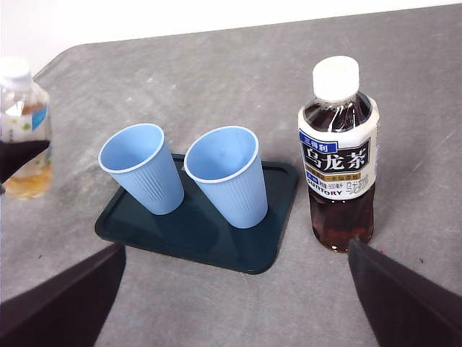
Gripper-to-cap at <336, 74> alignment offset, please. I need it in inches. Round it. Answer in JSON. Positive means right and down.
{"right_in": 3, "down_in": -2}
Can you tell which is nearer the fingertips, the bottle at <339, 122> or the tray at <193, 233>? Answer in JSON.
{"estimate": "bottle"}
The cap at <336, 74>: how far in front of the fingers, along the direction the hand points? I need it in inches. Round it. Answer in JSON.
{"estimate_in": 5}
